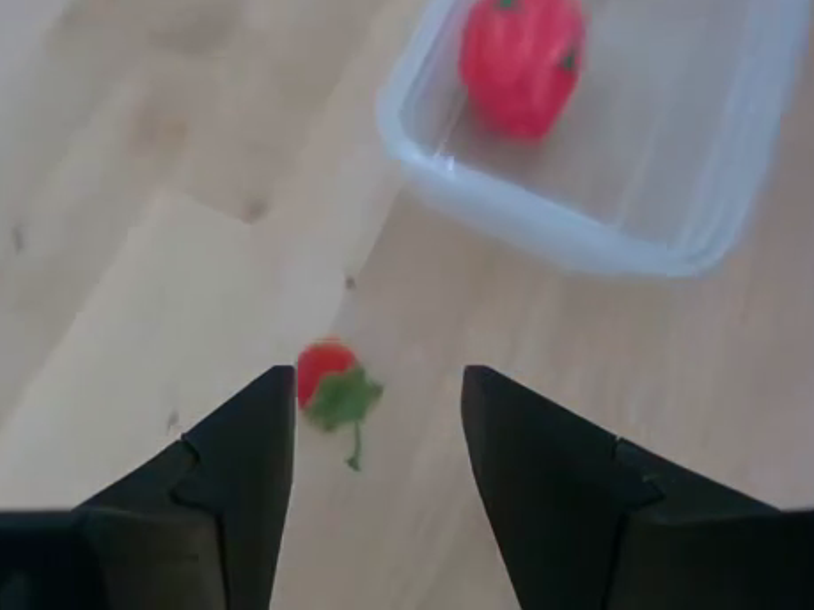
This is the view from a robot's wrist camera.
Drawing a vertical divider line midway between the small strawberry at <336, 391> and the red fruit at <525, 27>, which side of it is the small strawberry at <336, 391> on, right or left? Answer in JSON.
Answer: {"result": "left"}
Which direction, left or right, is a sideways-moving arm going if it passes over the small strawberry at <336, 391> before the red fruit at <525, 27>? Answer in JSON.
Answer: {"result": "right"}
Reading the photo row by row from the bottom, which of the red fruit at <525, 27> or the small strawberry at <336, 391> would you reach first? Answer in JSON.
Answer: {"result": "the small strawberry"}
